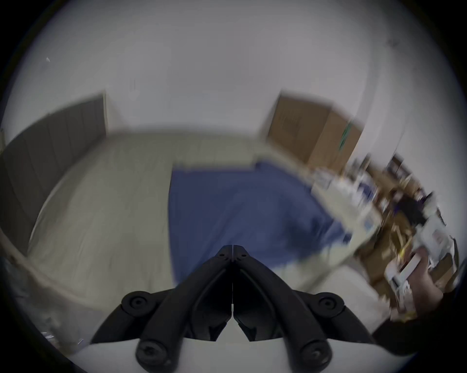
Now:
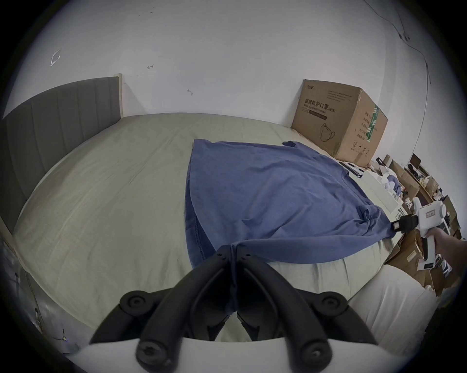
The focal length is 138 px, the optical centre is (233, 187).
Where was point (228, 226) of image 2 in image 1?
[197, 245]
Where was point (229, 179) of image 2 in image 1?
[199, 207]
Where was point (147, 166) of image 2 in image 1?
[136, 196]
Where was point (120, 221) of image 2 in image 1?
[125, 244]
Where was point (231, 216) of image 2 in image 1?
[199, 238]
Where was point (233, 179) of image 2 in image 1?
[202, 207]
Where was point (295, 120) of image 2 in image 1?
[271, 129]
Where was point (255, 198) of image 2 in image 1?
[217, 222]
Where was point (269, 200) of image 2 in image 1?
[227, 224]
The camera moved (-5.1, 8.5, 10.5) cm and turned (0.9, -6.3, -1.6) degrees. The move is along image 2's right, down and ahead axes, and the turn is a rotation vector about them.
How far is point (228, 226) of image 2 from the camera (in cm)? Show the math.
Same point in image 1: (197, 245)
Lens distortion: too large to triangulate
Depth by eye ≈ 21.6 cm
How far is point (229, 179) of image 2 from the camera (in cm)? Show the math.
Same point in image 1: (199, 207)
Lens distortion: small
Corrected for the turn = (199, 207) rotated by (-0.9, 6.3, 1.6) degrees = (214, 208)
Parallax in y = 208 − 179 = 29 px
Pixels from centre = 208 − 187 = 21 px
Depth = (focal length × move down − pixels from centre × move ahead) ÷ parallax = (138 × 8.5 − 21 × 10.5) ÷ 29 = (1173 − 220.5) ÷ 29 = 952.5 ÷ 29 = 32.8 cm
